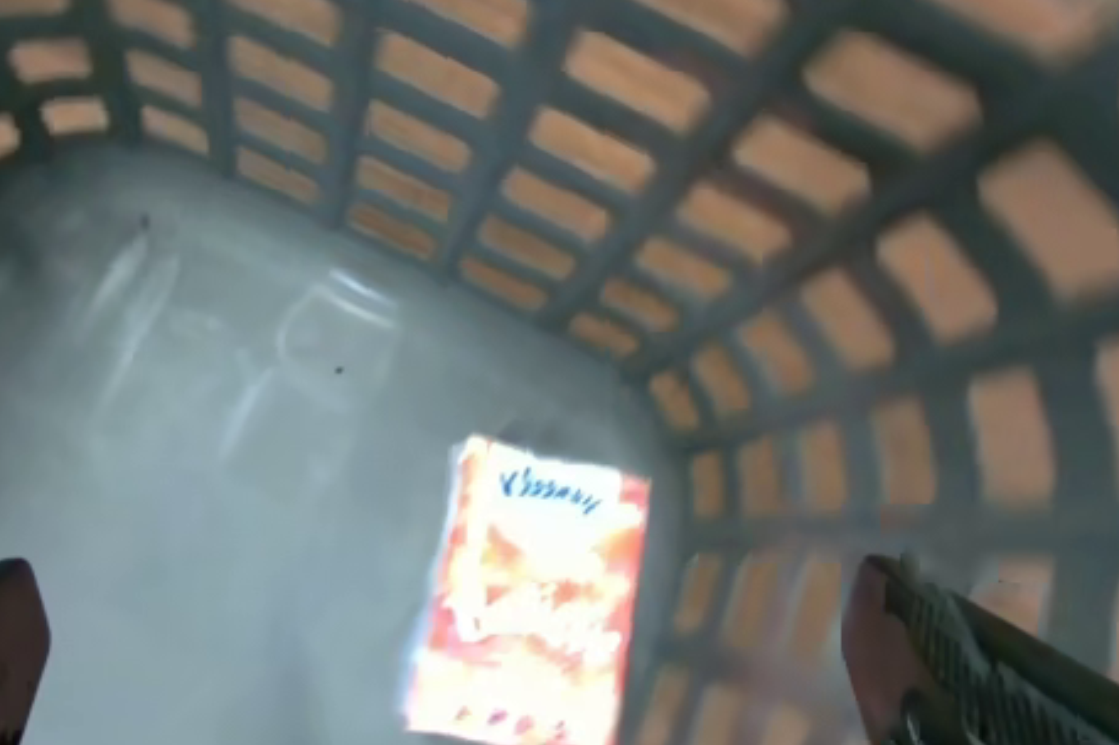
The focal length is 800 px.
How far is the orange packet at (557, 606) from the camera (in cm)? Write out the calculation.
True size ≈ 5.1 cm
Edge pixels: (433, 580), (632, 622)
Size in pixels = √((632 - 433)² + (622 - 580)²) = 203 px
Distance = focal length × true size / size in pixels = 800 × 5.1 / 203 = 20.1 cm
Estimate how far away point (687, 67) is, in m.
0.137
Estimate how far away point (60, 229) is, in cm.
23.5
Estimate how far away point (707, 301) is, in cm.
18.9
